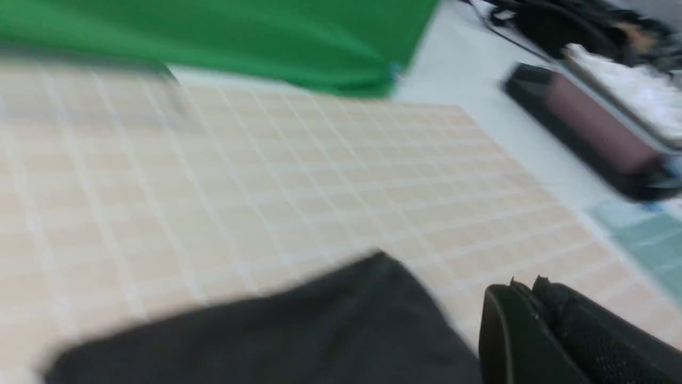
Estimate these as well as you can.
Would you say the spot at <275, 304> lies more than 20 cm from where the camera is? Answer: Yes.
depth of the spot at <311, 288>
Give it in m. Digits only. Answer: 0.472
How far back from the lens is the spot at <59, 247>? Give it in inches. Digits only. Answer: 15.8
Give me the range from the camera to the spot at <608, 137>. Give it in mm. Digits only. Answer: 984
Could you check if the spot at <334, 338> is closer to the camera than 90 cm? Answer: Yes.
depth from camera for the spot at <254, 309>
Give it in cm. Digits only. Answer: 42.9
